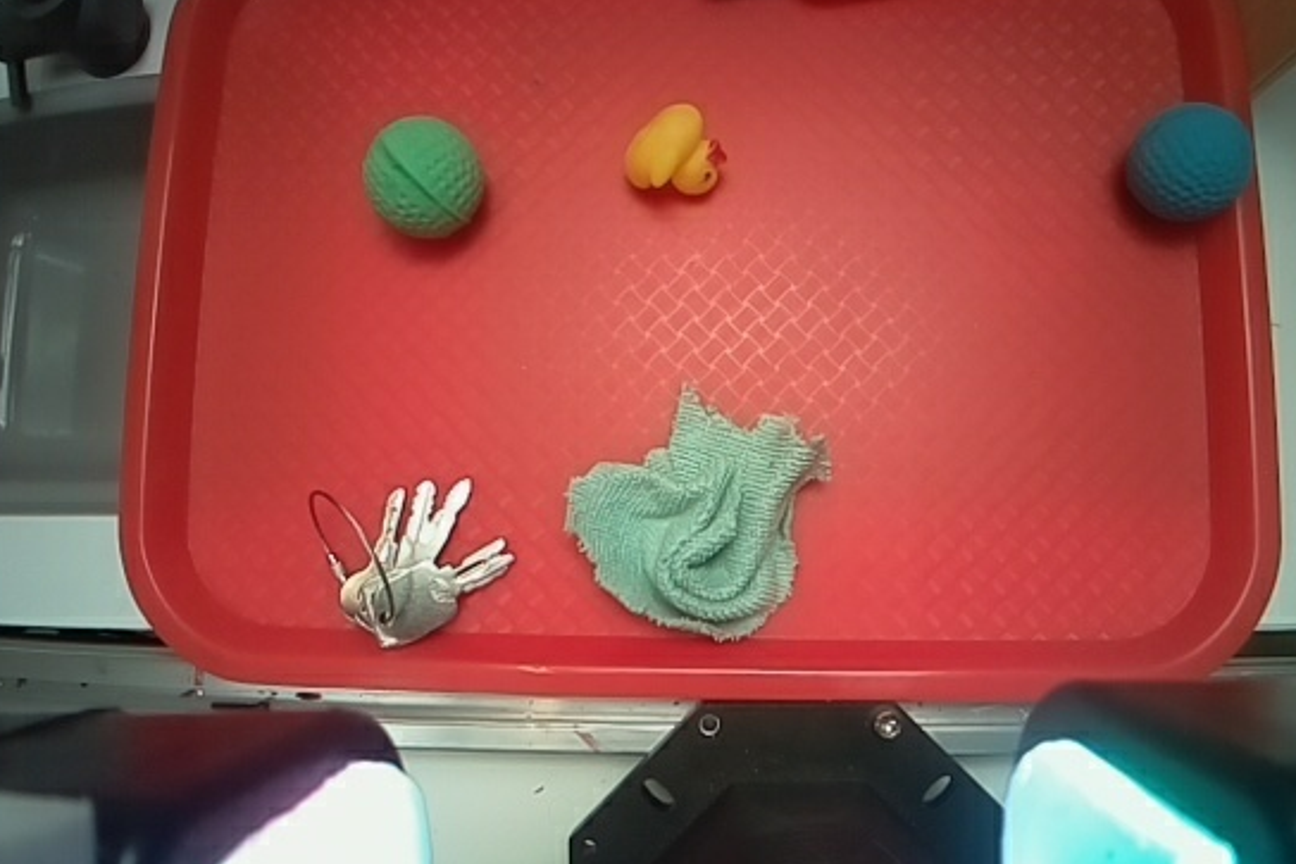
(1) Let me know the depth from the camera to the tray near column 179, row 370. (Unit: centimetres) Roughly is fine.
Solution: 28 cm
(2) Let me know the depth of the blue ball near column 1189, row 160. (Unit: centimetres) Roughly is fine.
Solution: 26 cm
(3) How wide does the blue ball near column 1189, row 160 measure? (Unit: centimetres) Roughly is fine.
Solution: 4 cm
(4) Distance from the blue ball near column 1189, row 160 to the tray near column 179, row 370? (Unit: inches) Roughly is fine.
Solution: 14 in
